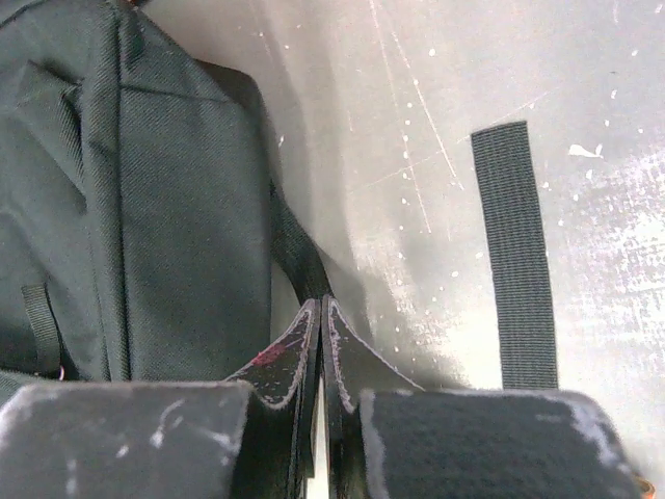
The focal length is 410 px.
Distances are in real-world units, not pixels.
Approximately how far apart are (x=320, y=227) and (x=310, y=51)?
10.1 centimetres

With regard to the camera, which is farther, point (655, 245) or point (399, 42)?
point (399, 42)

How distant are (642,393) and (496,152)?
13.1 centimetres

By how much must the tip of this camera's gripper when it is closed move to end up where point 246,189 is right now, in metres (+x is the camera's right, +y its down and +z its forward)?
(-0.038, -0.050, 0.055)

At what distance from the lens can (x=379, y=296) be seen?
0.235 metres

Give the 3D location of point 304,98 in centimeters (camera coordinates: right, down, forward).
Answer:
(-1.5, -8.9, 23.8)

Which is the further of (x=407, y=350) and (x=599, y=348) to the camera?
(x=407, y=350)

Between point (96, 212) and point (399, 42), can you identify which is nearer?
point (96, 212)

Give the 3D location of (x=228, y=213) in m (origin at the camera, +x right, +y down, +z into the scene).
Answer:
(-0.051, -0.018, 0.201)

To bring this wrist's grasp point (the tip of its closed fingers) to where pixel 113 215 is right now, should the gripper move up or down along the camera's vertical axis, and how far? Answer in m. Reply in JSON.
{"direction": "up", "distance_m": 0.035}

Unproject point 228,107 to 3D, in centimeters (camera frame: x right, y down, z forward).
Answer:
(-5.0, -6.9, 19.7)

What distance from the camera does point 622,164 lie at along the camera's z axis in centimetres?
17.8

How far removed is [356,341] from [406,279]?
128 millimetres

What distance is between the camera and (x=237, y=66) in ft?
0.836

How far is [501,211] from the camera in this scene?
20.2cm

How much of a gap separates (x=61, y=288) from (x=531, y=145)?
0.815ft

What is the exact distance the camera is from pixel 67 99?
179 mm

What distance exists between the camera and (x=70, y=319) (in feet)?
0.703

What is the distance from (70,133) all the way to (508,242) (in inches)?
8.28

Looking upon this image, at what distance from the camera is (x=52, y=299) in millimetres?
220

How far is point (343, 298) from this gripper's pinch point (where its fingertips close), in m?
0.097

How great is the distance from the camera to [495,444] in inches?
1.26

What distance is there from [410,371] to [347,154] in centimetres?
12.9

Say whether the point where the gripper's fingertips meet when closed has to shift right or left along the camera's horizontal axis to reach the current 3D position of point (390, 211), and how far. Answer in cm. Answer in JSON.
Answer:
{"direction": "right", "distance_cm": 3.7}

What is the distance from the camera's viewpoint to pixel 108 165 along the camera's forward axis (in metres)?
0.172
